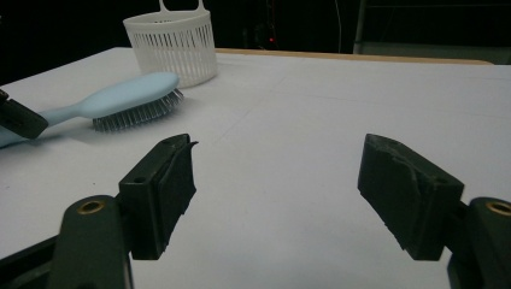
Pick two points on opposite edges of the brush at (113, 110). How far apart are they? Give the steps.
Real span ≈ 5.0 cm
Edges: (105, 88), (120, 128)
Span in the image = √((120 − 105)² + (128 − 88)²) = 43 px
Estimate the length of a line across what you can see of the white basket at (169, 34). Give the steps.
Real span ≈ 11.6 cm
Edges: (137, 57), (212, 30)
Span in the image = √((212 − 137)² + (57 − 30)²) = 80 px
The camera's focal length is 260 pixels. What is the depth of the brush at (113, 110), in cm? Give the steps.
Distance from the camera = focal length × real span / span in the image = 260 × 5.0 / 43 = 30.2 cm
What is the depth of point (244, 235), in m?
0.170
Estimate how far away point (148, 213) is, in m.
0.070
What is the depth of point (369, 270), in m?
0.144
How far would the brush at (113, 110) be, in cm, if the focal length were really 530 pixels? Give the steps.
Distance from the camera = focal length × real span / span in the image = 530 × 5.0 / 43 = 61.6 cm
